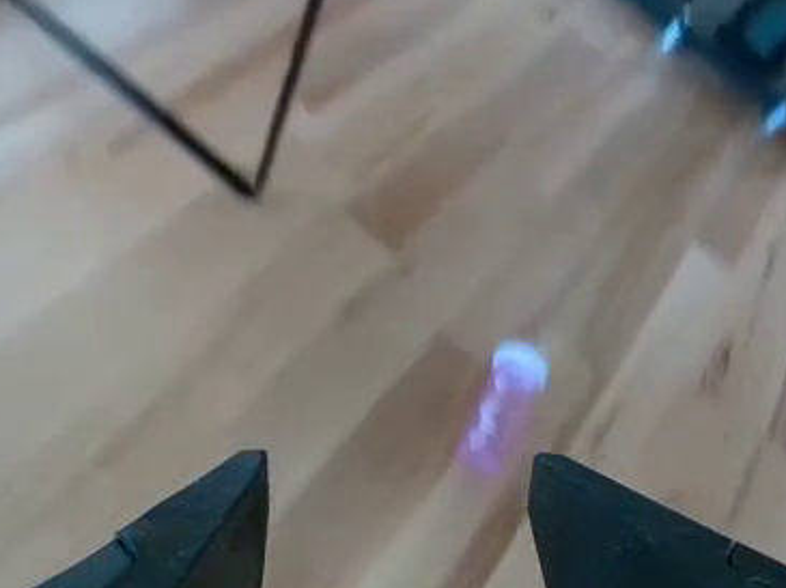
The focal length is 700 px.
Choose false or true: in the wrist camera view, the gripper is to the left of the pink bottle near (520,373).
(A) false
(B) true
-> (B)
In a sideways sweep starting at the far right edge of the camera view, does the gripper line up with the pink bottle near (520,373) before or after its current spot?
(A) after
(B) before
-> (B)
